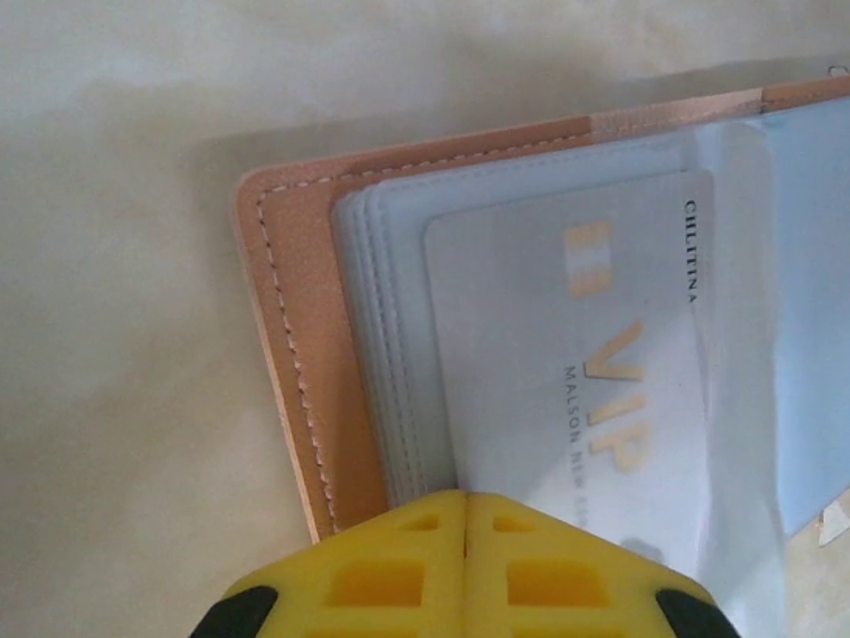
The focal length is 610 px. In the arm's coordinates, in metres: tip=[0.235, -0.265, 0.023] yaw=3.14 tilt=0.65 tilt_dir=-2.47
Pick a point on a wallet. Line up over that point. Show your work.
Wallet: at (467, 295)
Going straight down, the gripper lands at: (430, 499)
Offset right in the picture ~ -0.002 m
Offset up in the picture ~ 0.036 m
Picture right, in the arm's axes = (cos(yaw), sin(yaw)) = (cos(3.14), sin(3.14)) = (-1.000, 0.002)
Picture up, in the arm's axes = (-sin(yaw), cos(yaw)) = (-0.002, -1.000)
Move = offset right * picture right + offset up * picture up = -0.002 * (-1.000, 0.002) + 0.036 * (-0.002, -1.000) = (0.002, -0.036) m
New position = tip + move = (0.235, -0.265) + (0.002, -0.036) = (0.237, -0.301) m
Length of the move = sqrt(0.002**2 + (-0.036)**2) = 0.036 m
Lined up before the move (within 0.02 m)? 0.036 >= 0.02, so no
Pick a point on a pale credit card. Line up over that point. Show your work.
Pale credit card: at (568, 295)
Going straight down, the gripper lands at: (430, 499)
Offset right in the picture ~ 0.016 m
Offset up in the picture ~ 0.035 m
Picture right, in the arm's axes = (cos(yaw), sin(yaw)) = (cos(3.14), sin(3.14)) = (-1.000, 0.002)
Picture up, in the arm's axes = (-sin(yaw), cos(yaw)) = (-0.002, -1.000)
Move = offset right * picture right + offset up * picture up = 0.016 * (-1.000, 0.002) + 0.035 * (-0.002, -1.000) = (-0.016, -0.035) m
New position = tip + move = (0.235, -0.265) + (-0.016, -0.035) = (0.219, -0.300) m
Length of the move = sqrt((-0.016)**2 + (-0.035)**2) = 0.038 m
Lined up before the move (within 0.02 m)? 0.038 >= 0.02, so no
